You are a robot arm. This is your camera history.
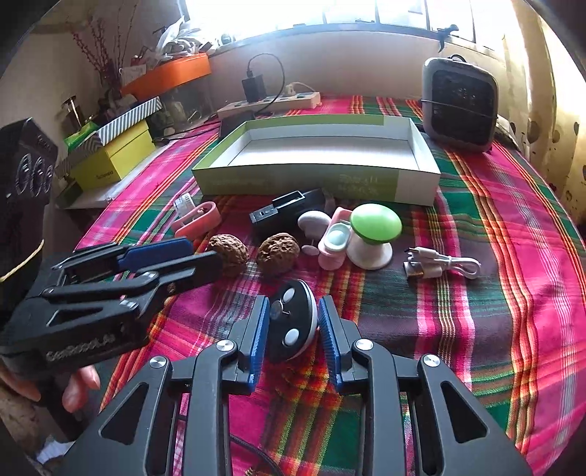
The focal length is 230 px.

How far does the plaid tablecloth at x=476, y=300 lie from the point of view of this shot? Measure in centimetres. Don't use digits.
eleven centimetres
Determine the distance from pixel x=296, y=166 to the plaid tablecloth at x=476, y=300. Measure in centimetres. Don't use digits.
seventeen centimetres
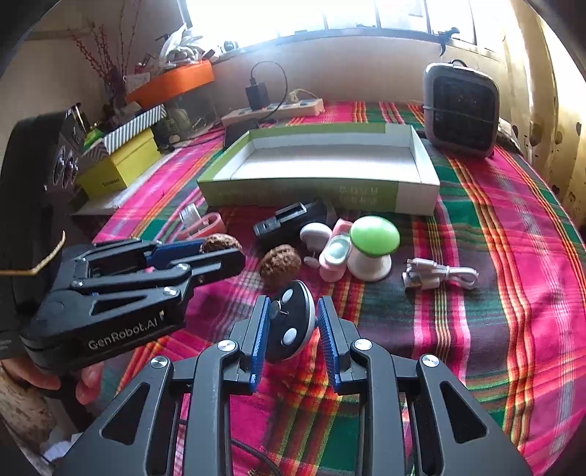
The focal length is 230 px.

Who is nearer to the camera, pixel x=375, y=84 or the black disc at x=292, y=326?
the black disc at x=292, y=326
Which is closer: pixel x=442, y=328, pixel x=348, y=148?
pixel x=442, y=328
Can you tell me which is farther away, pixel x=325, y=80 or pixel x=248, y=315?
pixel x=325, y=80
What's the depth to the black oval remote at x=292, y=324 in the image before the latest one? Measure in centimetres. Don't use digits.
ten centimetres
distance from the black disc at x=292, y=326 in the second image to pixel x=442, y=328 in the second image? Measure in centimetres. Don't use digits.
ten centimetres
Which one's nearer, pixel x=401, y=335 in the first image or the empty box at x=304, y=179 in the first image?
pixel x=401, y=335 in the first image
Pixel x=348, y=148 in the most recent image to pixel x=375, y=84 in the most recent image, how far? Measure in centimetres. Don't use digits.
thirty-seven centimetres
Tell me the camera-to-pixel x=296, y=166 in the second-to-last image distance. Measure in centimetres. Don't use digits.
eighteen centimetres
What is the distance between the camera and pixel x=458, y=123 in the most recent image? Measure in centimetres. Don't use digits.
twenty-one centimetres
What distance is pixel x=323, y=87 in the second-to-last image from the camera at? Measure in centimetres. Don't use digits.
fifty-one centimetres
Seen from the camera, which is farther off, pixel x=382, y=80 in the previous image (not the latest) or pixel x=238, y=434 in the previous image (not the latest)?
pixel x=382, y=80 in the previous image (not the latest)
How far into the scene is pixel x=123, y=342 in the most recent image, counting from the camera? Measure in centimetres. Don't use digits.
six centimetres
